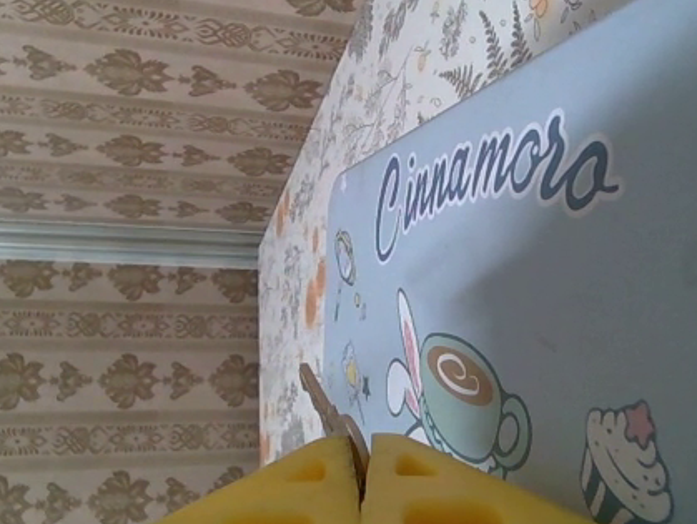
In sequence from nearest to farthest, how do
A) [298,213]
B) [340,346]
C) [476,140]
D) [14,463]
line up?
[476,140] → [340,346] → [298,213] → [14,463]

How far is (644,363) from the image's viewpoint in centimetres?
7.9

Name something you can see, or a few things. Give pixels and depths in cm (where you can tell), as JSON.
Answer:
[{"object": "tin lid", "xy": [646, 306], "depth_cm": 7.9}, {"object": "key", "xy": [333, 421]}]

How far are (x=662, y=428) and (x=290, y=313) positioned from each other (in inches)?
22.19

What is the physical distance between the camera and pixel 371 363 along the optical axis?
0.154 meters

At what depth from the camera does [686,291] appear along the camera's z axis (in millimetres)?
74

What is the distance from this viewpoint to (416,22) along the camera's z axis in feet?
1.108

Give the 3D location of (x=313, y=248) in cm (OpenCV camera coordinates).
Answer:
(-2.9, -1.2, 54.7)

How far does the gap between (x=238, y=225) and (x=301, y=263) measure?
32.5 centimetres

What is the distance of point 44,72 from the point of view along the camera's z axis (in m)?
0.549

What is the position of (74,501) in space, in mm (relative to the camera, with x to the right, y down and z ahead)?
(-322, 280, 775)

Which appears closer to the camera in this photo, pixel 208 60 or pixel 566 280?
pixel 566 280

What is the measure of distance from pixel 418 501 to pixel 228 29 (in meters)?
0.495

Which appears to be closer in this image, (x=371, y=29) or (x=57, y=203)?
(x=371, y=29)

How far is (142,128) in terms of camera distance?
0.643 m

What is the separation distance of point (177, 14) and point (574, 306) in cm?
47.3

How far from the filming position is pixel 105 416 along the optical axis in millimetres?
814

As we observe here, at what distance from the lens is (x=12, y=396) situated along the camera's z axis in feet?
2.602
